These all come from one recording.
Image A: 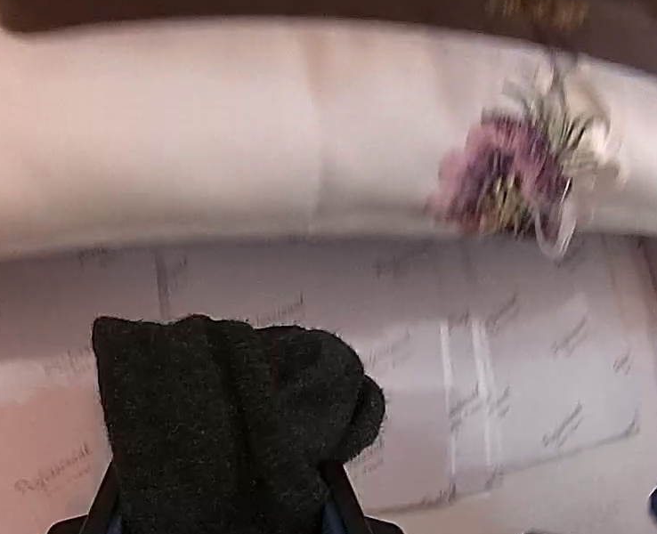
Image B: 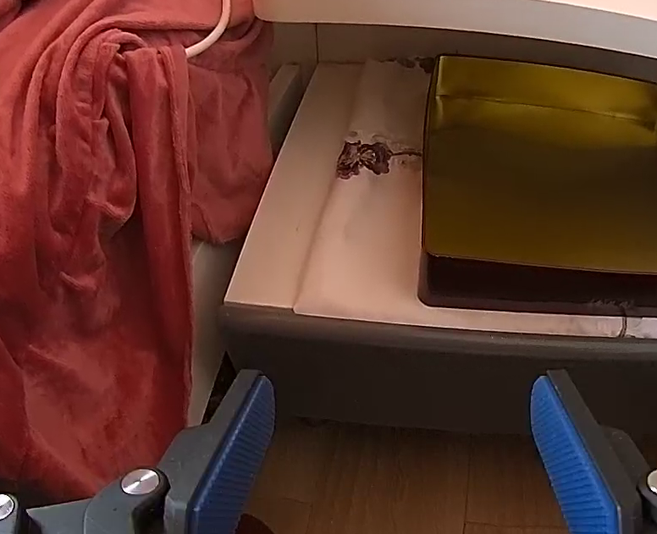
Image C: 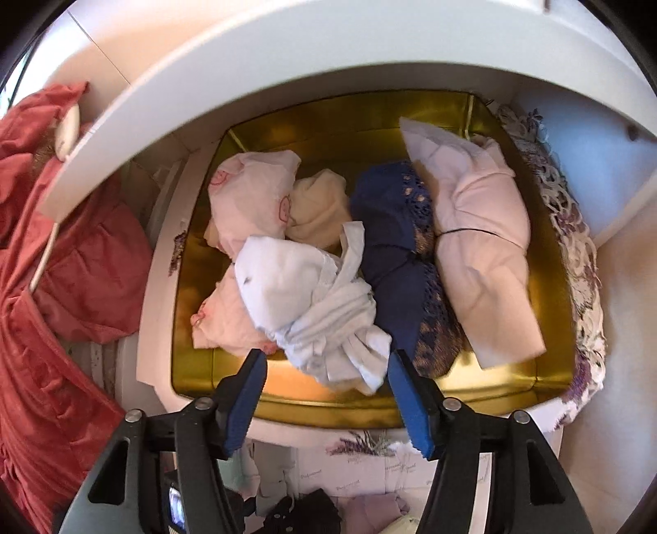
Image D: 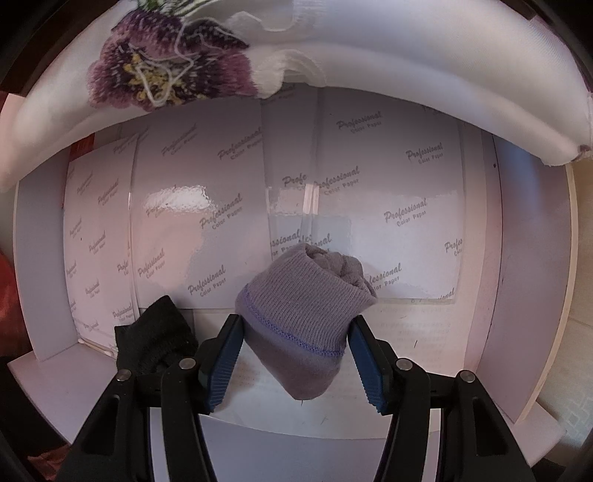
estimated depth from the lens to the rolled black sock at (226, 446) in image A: 3.8 inches
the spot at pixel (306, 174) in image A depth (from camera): 4.8 inches
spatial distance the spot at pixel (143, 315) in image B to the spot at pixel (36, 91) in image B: 6.7 inches
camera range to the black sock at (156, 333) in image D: 6.4 inches
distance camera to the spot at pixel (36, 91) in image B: 10.1 inches
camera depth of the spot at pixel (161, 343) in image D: 6.4 inches
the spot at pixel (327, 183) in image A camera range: 5.0 inches
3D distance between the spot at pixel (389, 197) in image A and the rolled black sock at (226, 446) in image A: 2.7 inches
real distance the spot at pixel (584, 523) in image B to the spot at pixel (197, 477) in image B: 2.5 inches
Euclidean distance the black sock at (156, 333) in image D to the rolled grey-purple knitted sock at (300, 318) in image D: 5.4 inches
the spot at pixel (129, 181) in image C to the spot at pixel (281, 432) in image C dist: 18.8 inches
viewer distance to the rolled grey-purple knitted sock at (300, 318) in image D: 4.6 inches
